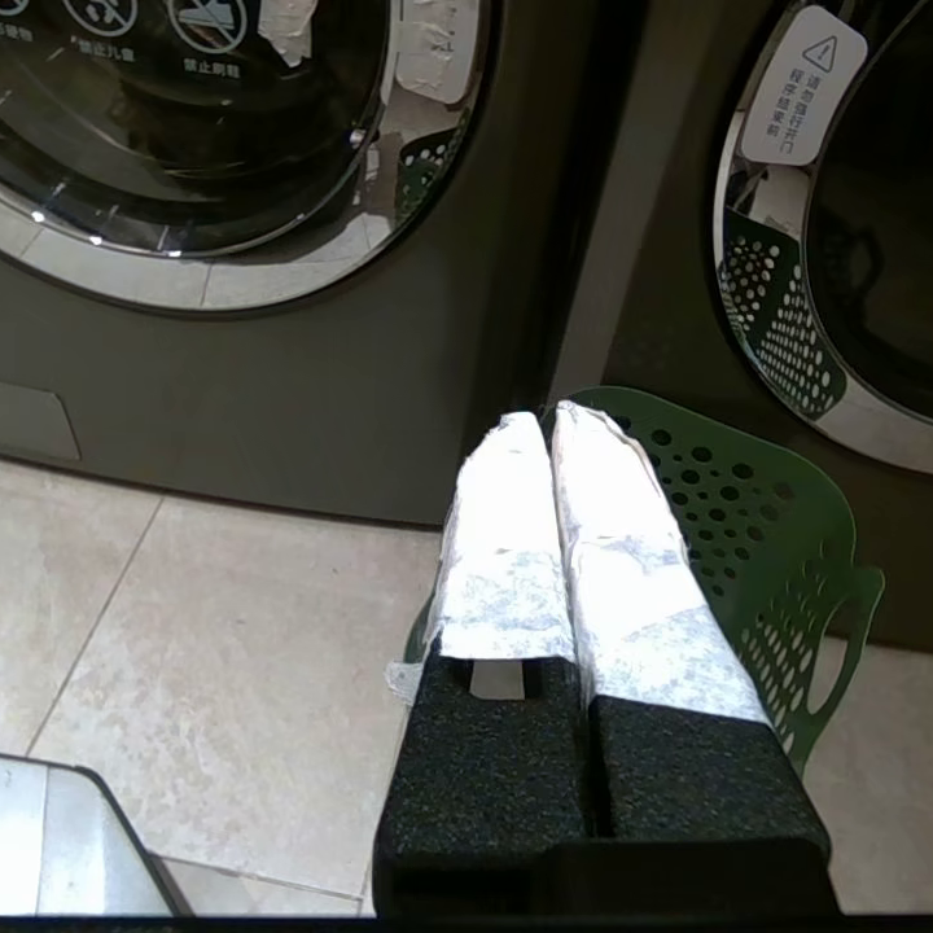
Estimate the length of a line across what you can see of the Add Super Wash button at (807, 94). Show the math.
Real size ≈ 5.0 cm
Edge pixels: (765, 73), (835, 108)
Size in pixels = √((835 − 765)² + (108 − 73)²) = 78 px
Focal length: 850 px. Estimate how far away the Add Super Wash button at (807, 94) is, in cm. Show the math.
Distance = focal length × real size ÷ size in pixels = 850 × 5.0 ÷ 78 = 54.5 cm
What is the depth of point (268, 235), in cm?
69.4
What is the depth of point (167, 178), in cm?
68.0
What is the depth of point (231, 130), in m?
0.645
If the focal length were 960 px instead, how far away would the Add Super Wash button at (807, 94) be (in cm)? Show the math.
Distance = focal length × real size ÷ size in pixels = 960 × 5.0 ÷ 78 = 61.5 cm
